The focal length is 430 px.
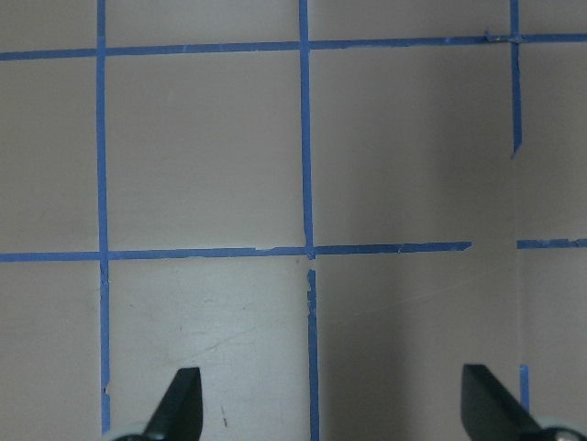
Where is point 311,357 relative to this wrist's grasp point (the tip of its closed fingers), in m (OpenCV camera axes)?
(0.005, 0.098, 0.327)

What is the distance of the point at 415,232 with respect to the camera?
1.600 feet

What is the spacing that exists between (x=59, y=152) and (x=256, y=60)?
0.253 m

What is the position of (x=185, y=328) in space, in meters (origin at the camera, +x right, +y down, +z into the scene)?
(-0.127, 0.122, 0.490)

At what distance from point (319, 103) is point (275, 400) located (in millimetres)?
345

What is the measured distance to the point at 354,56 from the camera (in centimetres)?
49.3

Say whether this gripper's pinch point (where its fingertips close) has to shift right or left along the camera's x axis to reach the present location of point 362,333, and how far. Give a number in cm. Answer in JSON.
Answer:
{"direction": "right", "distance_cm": 6.4}

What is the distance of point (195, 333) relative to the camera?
49.0cm

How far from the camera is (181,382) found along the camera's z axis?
133 millimetres

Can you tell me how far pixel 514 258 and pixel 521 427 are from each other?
42.2 centimetres

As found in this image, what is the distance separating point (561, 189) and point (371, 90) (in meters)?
0.246

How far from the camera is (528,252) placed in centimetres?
48.5

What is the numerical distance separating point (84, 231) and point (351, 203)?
0.311 m

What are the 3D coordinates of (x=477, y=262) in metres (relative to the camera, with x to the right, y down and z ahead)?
(0.207, 0.046, 0.486)

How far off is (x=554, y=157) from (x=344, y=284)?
281 millimetres

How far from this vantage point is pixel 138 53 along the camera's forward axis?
49.6 cm

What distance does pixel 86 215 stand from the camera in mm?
493

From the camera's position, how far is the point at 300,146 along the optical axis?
0.492 metres

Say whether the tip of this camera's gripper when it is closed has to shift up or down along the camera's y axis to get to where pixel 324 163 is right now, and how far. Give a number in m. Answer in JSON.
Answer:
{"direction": "up", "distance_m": 0.125}

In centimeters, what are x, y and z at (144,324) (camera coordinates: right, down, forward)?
(-17.5, 11.8, 49.0)

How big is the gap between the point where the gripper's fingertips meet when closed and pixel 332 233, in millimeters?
333

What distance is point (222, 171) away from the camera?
1.616 ft
